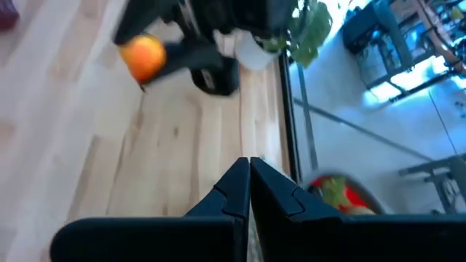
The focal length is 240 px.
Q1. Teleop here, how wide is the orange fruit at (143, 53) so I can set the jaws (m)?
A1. The orange fruit at (143, 53): about 0.030 m.

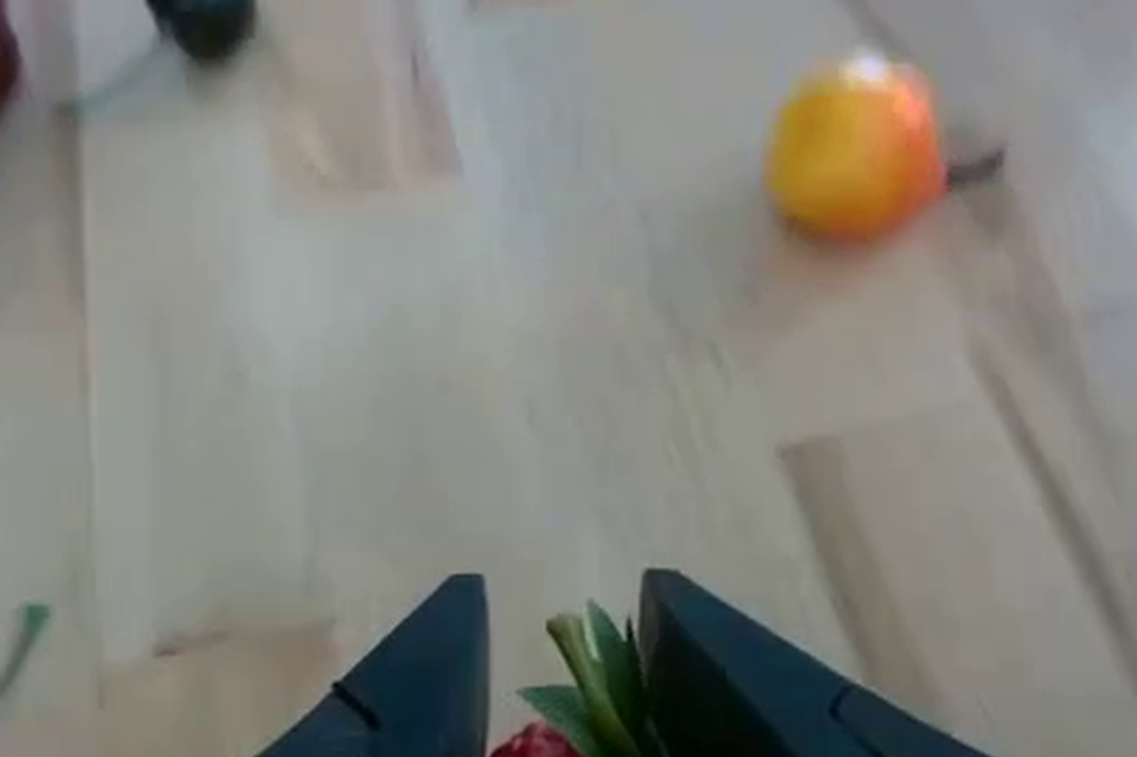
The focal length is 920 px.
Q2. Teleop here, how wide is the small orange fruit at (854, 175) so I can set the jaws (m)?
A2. The small orange fruit at (854, 175): about 0.031 m.

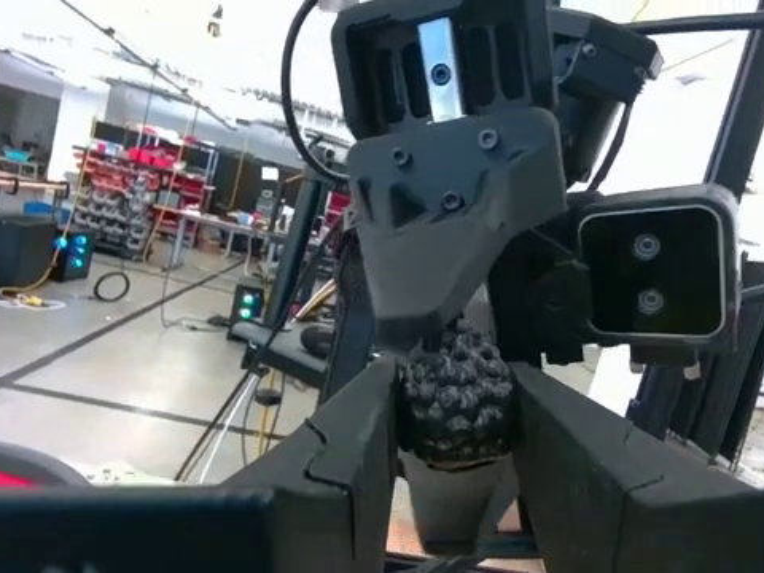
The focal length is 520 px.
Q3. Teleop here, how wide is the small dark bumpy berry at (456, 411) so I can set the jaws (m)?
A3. The small dark bumpy berry at (456, 411): about 0.020 m.

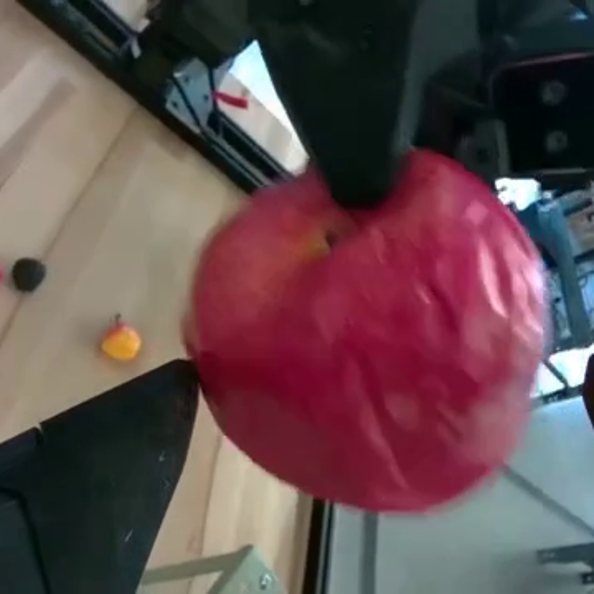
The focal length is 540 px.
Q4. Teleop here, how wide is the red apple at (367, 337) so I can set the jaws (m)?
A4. The red apple at (367, 337): about 0.065 m.

